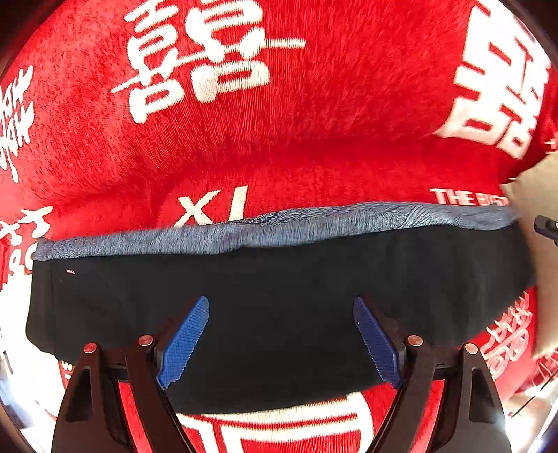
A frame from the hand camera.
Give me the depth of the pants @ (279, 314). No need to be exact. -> 18cm
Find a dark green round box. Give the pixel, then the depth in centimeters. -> no dark green round box in view
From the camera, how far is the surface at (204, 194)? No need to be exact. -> 25cm
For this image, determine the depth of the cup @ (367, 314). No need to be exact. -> not in view
